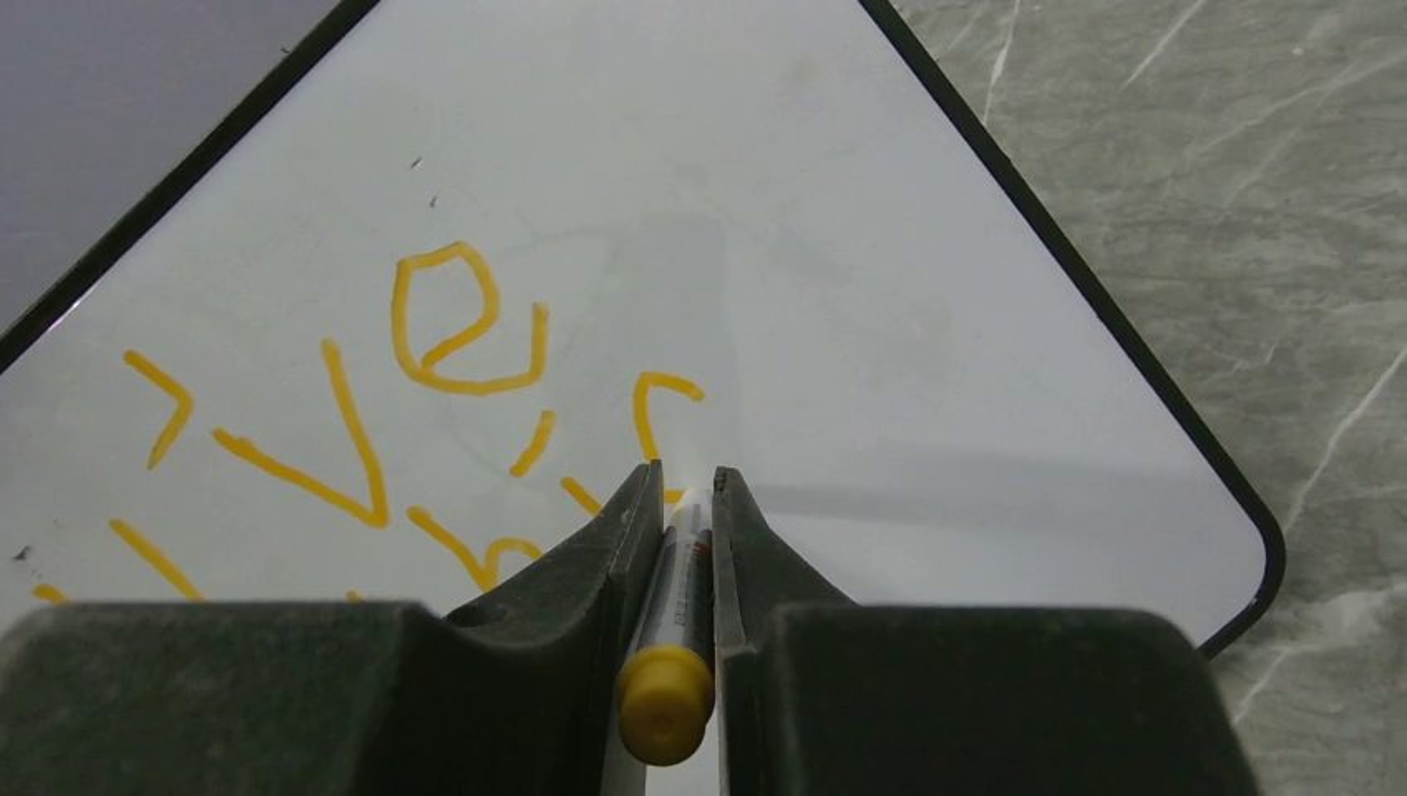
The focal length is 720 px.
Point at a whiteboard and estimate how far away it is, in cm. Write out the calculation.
Location: (555, 224)
Edges: (40, 305), (1126, 326)
Size in pixels = √((1126 − 40)² + (326 − 305)²) = 1086 px
Actual size ≈ 27.9 cm
Depth = focal length × actual size ÷ size in pixels = 720 × 27.9 ÷ 1086 = 18.5 cm
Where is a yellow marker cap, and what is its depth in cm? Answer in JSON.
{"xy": [666, 679], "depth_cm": 7.5}
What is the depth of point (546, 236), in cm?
17.9
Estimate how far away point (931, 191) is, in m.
0.180
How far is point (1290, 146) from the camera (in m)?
0.292
